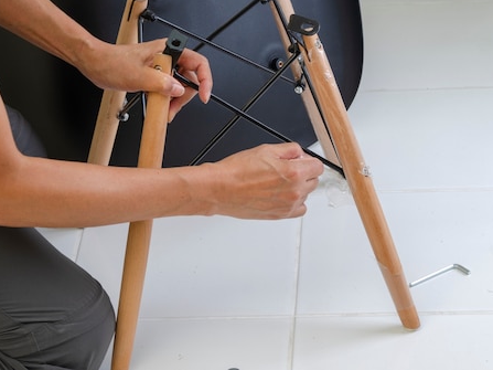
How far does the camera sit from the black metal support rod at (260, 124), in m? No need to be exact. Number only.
1.9
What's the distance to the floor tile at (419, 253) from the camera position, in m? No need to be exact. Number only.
2.0
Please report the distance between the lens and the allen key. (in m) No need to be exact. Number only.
1.9
